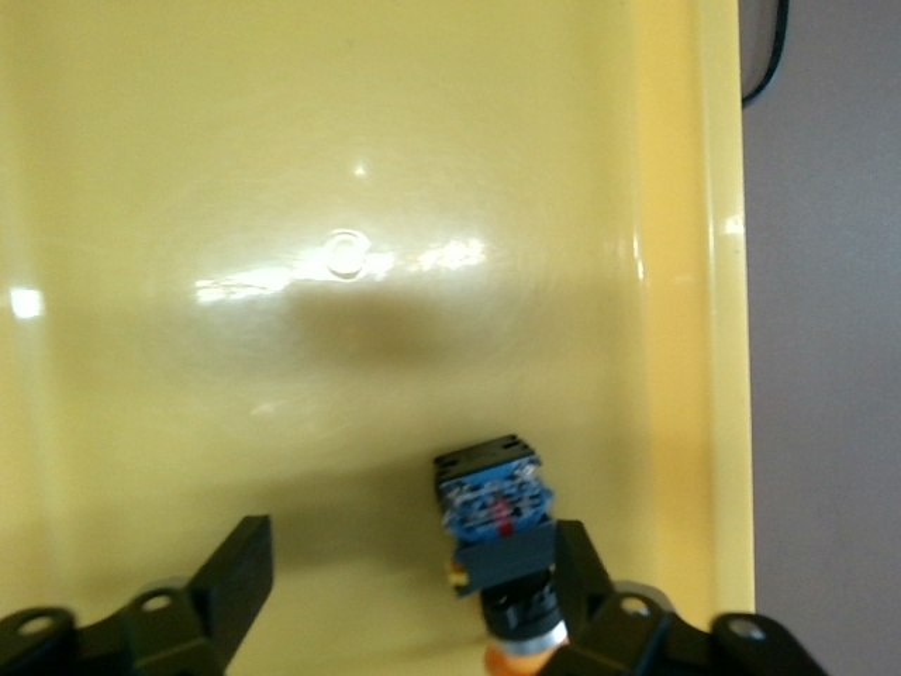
End effector frame, image vertical: up or down toward the glossy yellow tray seen at [330, 242]? Return JSON. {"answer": "up"}
Lateral offset direction of the glossy yellow tray seen at [330, 242] relative to the TCP: left or right? Return JSON. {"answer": "left"}
By how much should the gripper move forward to bring its tips level with the glossy yellow tray seen at [330, 242]? (in inches) Return JSON. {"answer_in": 1.5}
